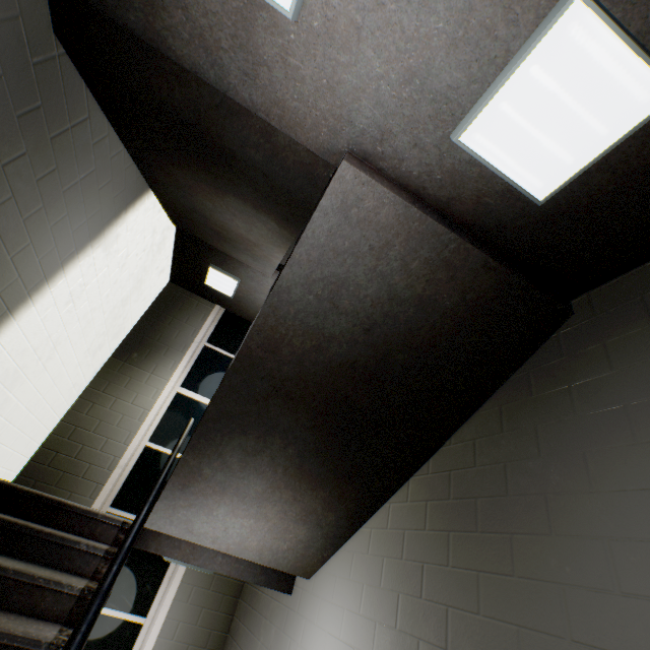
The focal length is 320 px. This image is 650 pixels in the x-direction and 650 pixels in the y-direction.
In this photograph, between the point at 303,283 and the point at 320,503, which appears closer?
the point at 303,283

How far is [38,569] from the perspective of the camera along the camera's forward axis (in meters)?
1.98

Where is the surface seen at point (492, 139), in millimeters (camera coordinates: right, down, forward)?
(670, -744, 1304)

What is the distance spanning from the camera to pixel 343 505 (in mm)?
2480

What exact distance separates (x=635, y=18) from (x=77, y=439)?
5.71m

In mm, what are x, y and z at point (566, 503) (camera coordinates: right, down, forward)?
(1040, 769, 1401)

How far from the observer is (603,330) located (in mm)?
1605

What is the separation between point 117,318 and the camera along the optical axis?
427 centimetres

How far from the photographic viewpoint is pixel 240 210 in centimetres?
275

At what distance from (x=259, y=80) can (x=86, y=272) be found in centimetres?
255

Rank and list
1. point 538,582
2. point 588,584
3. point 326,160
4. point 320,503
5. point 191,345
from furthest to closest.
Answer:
point 191,345, point 320,503, point 326,160, point 538,582, point 588,584

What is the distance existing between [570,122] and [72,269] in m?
3.43

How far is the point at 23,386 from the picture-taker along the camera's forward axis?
294 cm

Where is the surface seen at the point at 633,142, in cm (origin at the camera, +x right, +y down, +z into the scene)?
(118, -70, 124)

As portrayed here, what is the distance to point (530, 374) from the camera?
1.86 meters

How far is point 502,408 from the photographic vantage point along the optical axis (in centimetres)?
192

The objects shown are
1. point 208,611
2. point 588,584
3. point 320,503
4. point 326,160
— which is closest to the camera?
point 588,584

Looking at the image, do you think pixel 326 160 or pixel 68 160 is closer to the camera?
pixel 326 160

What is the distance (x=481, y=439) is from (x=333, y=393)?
0.93 meters

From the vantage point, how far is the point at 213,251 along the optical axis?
484cm

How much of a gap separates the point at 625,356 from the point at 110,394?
17.6 feet

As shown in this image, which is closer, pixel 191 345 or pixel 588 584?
pixel 588 584

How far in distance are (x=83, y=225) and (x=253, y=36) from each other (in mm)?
2137
